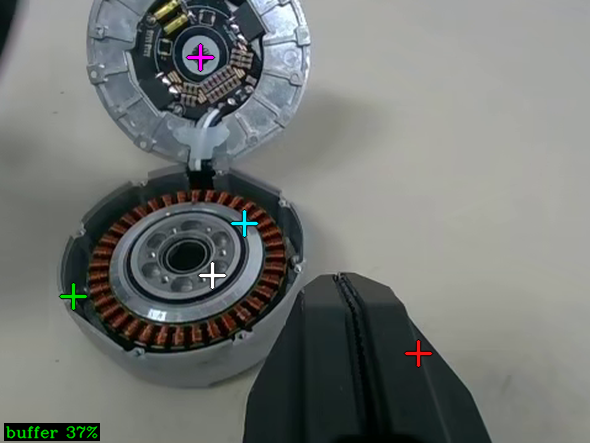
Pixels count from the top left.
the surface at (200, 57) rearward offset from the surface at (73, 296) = 3.6 cm
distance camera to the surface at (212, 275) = 18.8 cm
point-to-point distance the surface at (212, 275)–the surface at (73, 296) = 5.1 cm
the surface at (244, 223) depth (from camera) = 20.2 cm
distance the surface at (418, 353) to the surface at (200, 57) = 17.8 cm
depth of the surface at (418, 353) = 6.9 cm
